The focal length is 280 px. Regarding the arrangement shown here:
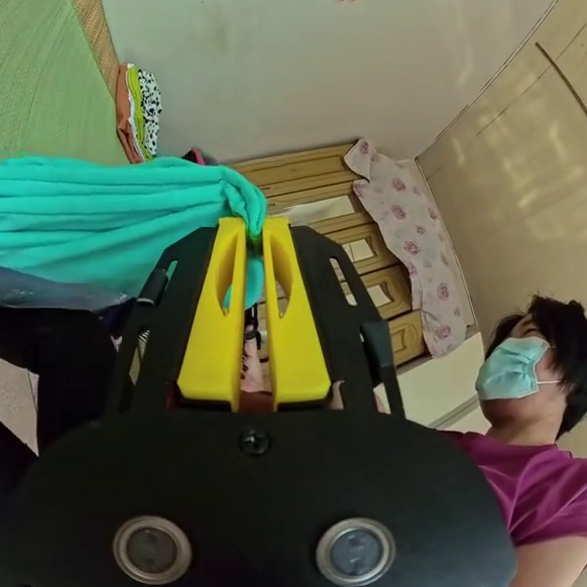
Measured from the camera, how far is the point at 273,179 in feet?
7.227

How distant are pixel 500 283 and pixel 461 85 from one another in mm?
1927

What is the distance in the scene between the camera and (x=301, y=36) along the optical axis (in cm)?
110.7

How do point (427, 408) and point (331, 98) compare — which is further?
point (427, 408)

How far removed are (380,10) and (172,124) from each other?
1499 mm

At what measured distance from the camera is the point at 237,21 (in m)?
0.913

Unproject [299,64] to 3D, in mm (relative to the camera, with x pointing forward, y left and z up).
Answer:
(1309, -77, 1334)

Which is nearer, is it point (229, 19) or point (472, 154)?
point (229, 19)

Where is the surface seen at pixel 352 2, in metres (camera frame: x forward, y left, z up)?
(0.930, -0.381, 1.447)

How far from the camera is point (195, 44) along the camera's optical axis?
0.975 metres

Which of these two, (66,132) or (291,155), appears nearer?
(66,132)

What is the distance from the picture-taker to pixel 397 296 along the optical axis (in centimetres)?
226.2

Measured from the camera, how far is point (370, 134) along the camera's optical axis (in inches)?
92.54

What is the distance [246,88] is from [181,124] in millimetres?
519

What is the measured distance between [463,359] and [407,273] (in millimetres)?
922

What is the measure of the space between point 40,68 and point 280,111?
66.07 inches

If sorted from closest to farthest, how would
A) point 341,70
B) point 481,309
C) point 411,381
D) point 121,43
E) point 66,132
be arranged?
point 66,132
point 121,43
point 341,70
point 411,381
point 481,309

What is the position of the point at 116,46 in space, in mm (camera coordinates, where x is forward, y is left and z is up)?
(805, 825, 1129)

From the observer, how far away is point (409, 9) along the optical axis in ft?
3.303

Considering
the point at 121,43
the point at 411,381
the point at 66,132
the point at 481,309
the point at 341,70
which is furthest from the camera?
the point at 481,309

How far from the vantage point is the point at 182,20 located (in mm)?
809

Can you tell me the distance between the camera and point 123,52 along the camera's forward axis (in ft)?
2.812

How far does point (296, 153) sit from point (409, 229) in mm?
1187
